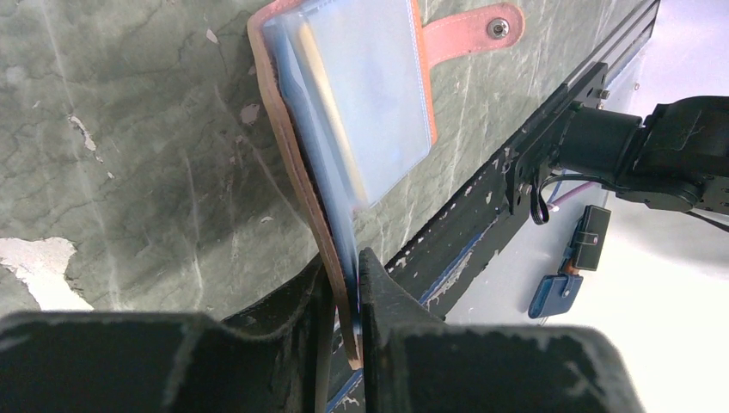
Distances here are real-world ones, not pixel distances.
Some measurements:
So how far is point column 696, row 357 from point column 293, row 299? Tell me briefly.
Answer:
36.8 in
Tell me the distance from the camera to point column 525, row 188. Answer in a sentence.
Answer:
It's roughly 13.2 in from the lens.
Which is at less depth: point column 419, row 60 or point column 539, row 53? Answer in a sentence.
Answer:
Point column 419, row 60 sits closer.
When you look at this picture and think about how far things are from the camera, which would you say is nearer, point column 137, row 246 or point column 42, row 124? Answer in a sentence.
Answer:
The closer one is point column 42, row 124.
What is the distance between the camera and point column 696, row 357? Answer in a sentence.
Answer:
It's 27.7 in away.
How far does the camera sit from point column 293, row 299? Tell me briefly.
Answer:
Close to 3.6 in.
